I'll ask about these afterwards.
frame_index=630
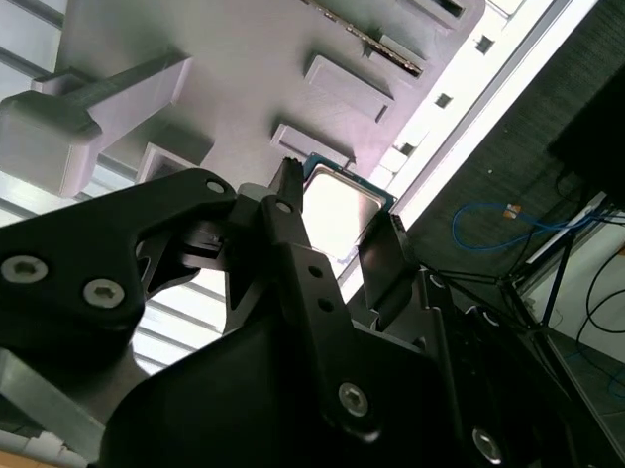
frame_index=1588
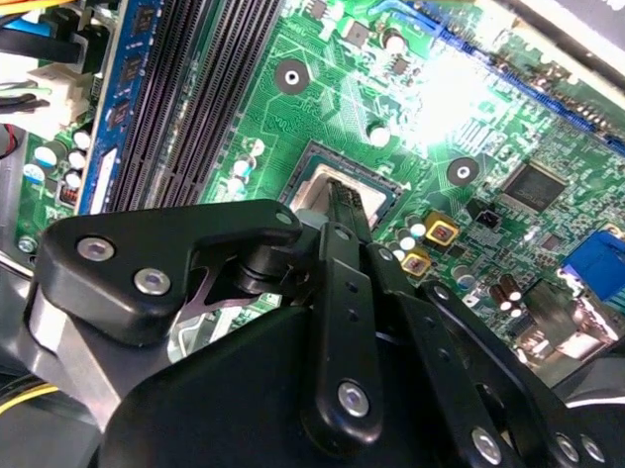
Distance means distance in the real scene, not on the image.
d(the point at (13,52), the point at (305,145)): 9.0cm
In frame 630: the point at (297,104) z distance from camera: 25.6cm
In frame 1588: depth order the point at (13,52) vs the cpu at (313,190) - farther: the cpu at (313,190)
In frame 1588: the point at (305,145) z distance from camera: 14.9cm
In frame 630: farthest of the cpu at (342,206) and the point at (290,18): the point at (290,18)
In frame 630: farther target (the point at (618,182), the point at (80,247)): the point at (618,182)
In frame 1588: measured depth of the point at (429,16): 11.0cm
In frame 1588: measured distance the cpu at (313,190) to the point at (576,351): 12.6cm
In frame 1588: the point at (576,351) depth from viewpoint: 16.0cm
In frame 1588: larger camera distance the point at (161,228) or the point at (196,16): the point at (196,16)
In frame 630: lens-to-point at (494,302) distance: 133.4cm
